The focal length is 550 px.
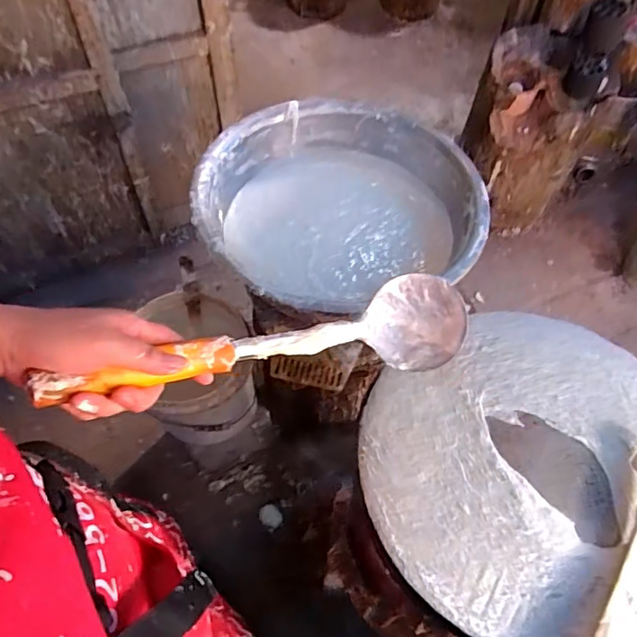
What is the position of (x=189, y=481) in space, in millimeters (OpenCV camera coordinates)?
(-332, 422, 1384)

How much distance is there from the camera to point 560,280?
187.3 centimetres

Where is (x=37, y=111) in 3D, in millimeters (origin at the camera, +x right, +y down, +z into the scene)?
(-670, -489, 1404)

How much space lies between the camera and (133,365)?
388 millimetres

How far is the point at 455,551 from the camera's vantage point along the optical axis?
48.4cm

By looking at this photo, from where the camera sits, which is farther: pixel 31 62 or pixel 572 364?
pixel 31 62

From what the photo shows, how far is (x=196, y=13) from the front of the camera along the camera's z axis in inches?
61.16

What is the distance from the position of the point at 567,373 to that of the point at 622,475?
125 mm

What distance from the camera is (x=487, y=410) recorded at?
565 mm

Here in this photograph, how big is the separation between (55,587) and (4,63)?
4.512 ft

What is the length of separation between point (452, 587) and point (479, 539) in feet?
0.17

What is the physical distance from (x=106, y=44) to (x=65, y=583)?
1.39 meters

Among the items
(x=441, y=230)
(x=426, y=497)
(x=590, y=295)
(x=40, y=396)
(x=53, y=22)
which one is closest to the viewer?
(x=40, y=396)

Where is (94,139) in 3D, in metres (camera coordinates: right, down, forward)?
(-0.581, -0.459, 1.512)

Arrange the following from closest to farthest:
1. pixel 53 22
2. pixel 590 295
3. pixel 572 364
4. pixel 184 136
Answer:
1. pixel 572 364
2. pixel 53 22
3. pixel 184 136
4. pixel 590 295

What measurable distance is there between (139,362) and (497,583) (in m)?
0.36

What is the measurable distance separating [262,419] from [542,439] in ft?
2.74

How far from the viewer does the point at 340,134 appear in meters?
1.16

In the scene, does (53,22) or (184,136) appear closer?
(53,22)

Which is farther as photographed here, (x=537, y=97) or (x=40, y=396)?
(x=537, y=97)

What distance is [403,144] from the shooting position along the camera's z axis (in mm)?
1132

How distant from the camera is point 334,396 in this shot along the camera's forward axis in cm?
112.3

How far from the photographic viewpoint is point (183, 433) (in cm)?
113.5
